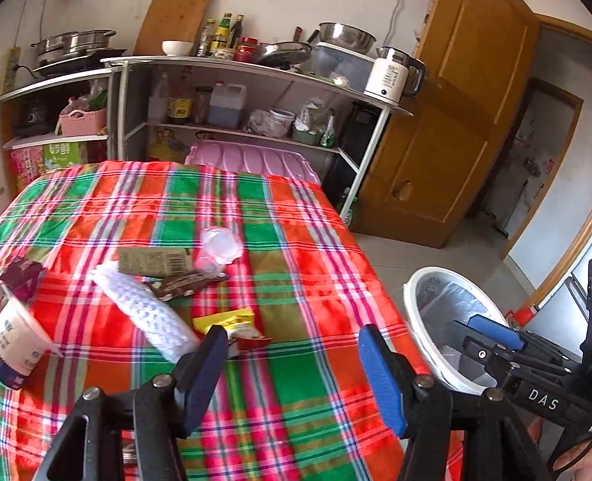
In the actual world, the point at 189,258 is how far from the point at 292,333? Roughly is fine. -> ~12 centimetres.
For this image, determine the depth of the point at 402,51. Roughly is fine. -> ~73 centimetres.
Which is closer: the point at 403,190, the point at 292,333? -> The point at 292,333.
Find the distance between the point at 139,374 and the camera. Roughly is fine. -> ~15 centimetres.
